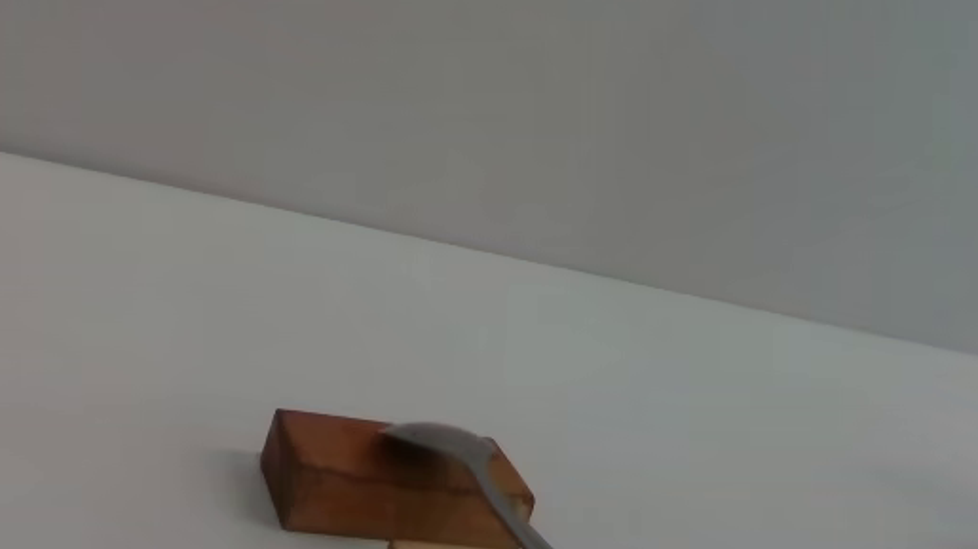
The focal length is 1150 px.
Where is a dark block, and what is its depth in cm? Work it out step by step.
Position in the image: (348, 479)
Endpoints: (261, 467), (477, 491)
Size in the image = √((477 - 261)² + (491 - 467)²) = 217 px
Real size ≈ 5.2 cm
Depth = focal length · real size / size in the image = 1150 · 5.2 / 217 = 27.6 cm
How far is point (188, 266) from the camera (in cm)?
41.5
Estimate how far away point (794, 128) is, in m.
0.589
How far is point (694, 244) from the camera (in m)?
0.594
